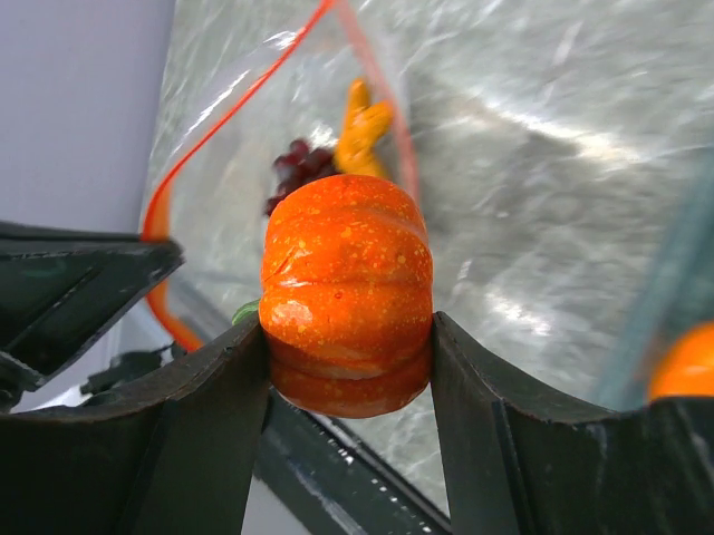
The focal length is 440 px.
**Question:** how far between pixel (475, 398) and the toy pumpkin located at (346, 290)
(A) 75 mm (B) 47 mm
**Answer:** (B)

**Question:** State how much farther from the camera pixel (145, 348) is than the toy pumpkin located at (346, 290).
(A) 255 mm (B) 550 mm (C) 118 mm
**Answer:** (B)

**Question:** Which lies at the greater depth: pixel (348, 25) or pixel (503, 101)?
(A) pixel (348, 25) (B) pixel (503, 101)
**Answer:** (A)

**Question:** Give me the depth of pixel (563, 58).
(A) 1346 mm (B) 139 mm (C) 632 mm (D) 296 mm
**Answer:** (D)

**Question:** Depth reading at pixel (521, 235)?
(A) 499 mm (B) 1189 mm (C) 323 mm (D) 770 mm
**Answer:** (C)

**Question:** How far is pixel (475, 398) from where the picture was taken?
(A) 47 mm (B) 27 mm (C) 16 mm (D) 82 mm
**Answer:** (D)

